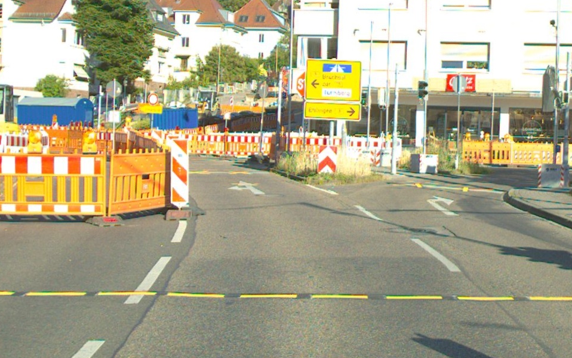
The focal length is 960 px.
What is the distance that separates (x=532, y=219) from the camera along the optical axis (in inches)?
668

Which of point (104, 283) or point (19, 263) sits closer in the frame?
point (104, 283)

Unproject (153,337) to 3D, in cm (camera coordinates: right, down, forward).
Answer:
(-95, 109, 715)

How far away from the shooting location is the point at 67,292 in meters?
9.07

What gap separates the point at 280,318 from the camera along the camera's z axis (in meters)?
7.80

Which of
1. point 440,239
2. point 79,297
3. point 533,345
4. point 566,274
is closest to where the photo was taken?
point 533,345

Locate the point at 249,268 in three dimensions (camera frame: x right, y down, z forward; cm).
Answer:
(-39, 94, 1074)

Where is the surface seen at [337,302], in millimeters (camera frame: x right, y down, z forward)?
(456, 1042, 8641)

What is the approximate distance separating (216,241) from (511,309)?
5691mm

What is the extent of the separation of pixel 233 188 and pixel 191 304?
15584 millimetres

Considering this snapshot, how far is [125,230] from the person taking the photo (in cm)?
1445

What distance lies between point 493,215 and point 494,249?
5.91 metres

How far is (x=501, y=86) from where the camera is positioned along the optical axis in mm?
46211

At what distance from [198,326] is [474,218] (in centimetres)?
1018

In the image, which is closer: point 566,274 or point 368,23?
point 566,274

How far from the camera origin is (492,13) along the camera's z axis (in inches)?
1871

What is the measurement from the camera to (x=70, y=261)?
11120mm

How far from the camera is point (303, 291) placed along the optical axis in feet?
30.3

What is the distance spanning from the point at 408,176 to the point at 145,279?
21170 millimetres

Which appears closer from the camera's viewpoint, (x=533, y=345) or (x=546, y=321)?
(x=533, y=345)

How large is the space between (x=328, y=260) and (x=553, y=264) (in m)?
2.62

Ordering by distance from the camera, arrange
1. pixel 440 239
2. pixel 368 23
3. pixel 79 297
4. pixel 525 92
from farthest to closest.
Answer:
pixel 368 23, pixel 525 92, pixel 440 239, pixel 79 297

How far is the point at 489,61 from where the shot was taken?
47.8m
